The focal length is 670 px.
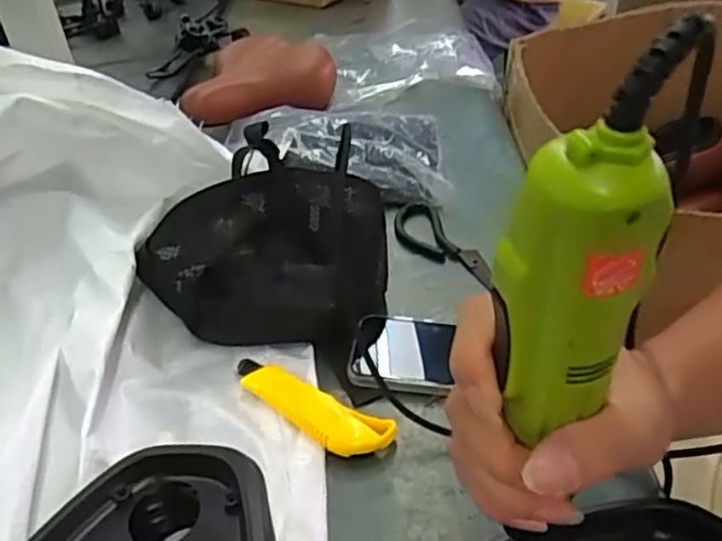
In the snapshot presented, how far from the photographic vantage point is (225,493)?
0.399m

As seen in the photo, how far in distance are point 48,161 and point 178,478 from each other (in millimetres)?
418

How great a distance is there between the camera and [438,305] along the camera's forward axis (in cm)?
62.5

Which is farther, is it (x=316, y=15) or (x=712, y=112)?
(x=316, y=15)

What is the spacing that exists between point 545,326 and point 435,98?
743 mm

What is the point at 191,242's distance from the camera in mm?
624

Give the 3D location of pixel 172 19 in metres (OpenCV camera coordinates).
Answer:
(-0.364, -0.486, 1.289)

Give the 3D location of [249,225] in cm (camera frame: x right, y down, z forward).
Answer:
(-10.0, -4.0, 59.8)

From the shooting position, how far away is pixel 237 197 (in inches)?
23.23

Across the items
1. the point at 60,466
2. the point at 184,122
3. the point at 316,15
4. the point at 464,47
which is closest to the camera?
the point at 60,466

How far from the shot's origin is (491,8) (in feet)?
5.500

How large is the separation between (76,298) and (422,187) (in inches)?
15.20

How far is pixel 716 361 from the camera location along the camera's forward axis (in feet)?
1.179

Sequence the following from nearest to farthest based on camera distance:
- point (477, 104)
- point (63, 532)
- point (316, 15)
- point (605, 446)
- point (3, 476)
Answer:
point (605, 446)
point (63, 532)
point (3, 476)
point (477, 104)
point (316, 15)

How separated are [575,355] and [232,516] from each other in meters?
0.246

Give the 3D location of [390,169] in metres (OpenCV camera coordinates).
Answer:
(0.034, -0.115, 0.763)

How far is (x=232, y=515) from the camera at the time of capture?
1.288 feet

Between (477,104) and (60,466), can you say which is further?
(477,104)

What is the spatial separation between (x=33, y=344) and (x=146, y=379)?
0.311ft

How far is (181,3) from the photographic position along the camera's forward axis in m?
1.323

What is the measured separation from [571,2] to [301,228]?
5.127 ft

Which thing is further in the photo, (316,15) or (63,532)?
(316,15)

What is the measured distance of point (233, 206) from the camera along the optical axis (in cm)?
59.4
